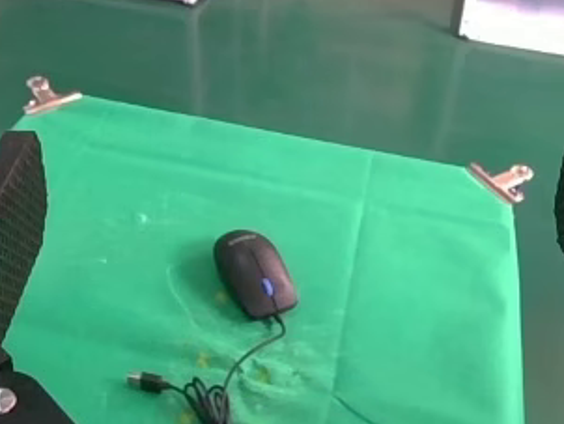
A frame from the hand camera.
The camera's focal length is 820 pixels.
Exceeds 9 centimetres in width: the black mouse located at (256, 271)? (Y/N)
N
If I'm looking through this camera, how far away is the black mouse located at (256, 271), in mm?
Around 718 millimetres
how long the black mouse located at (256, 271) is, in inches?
Around 3.3 inches
